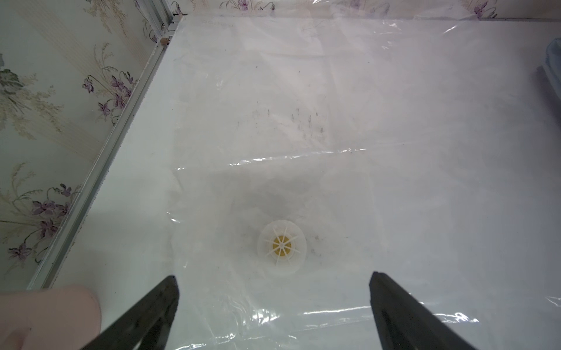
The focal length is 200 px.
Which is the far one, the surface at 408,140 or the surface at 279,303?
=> The surface at 408,140
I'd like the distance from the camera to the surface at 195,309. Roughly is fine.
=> 202 millimetres
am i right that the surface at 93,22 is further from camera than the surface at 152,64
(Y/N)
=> N
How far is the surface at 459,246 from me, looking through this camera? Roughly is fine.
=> 210 millimetres
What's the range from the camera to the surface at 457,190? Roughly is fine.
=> 234 millimetres
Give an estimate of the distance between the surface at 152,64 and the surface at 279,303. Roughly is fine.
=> 457 millimetres
